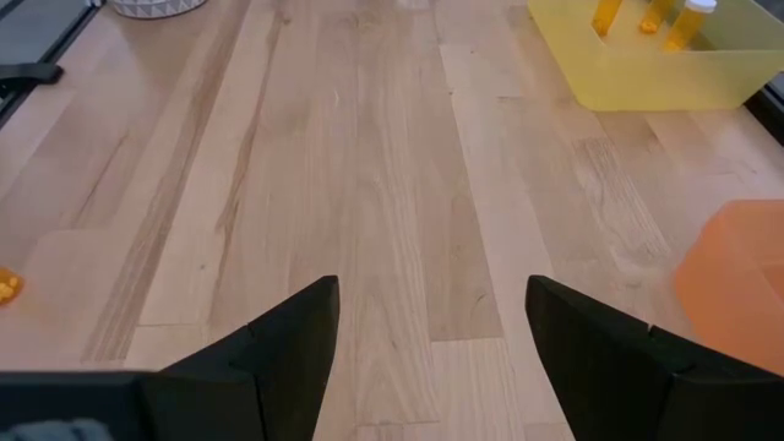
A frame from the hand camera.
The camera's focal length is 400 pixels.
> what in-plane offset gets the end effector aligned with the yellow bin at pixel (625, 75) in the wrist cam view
198 mm right, 55 mm up
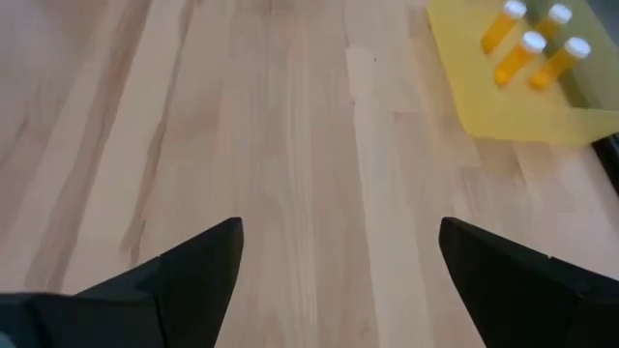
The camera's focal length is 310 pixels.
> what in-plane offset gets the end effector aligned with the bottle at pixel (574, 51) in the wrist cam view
292 mm right, 64 mm up
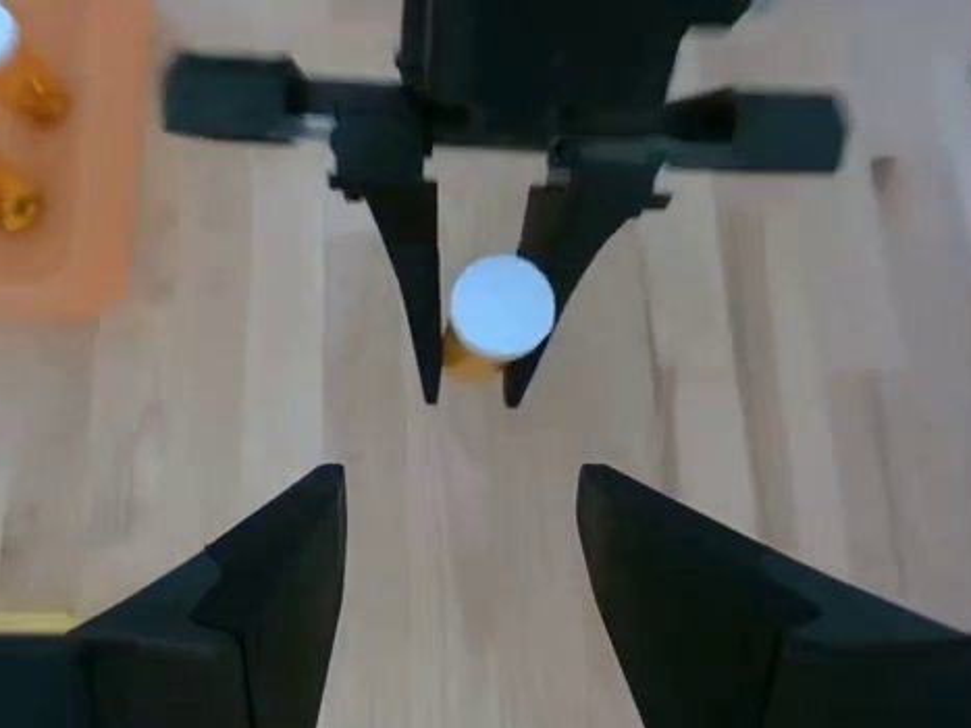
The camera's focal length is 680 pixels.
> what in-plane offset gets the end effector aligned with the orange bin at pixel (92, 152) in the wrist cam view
185 mm left, 47 mm up
